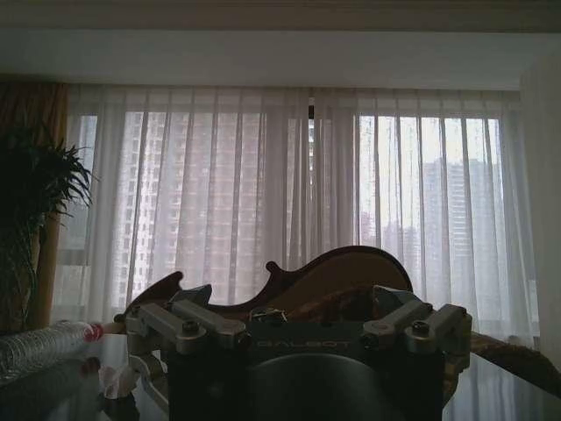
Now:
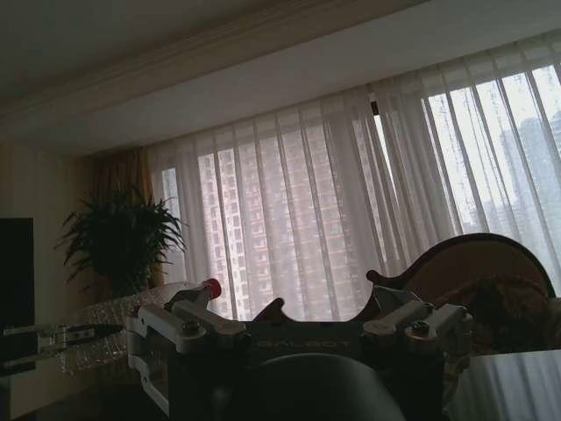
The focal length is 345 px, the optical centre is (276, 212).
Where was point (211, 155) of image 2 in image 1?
[141, 114]
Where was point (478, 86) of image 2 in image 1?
[401, 118]
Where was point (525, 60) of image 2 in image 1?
[442, 107]
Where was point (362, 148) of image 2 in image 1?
[291, 146]
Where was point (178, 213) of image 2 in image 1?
[90, 165]
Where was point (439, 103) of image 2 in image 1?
[367, 123]
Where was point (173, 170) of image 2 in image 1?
[94, 118]
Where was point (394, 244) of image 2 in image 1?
[299, 241]
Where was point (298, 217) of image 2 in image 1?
[218, 197]
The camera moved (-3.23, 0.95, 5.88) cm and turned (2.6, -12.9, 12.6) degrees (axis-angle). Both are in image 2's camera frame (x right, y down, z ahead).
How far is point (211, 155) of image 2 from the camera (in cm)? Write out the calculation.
In image 1: (141, 114)
Lens distortion: small
Corrected for the turn = (141, 114) rotated by (-2.6, 12.9, -12.6) degrees = (210, 158)
Shift in y = 158 − 155 = 3 px, too small to triangulate
Estimated depth ≈ 291.6 cm
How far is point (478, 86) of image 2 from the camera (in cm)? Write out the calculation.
In image 1: (401, 118)
Lens distortion: small
Corrected for the turn = (401, 118) rotated by (-2.6, 12.9, -12.6) degrees = (470, 89)
Shift in x = 470 − 478 = -8 px, too small to triangulate
Estimated depth ≈ 243.7 cm
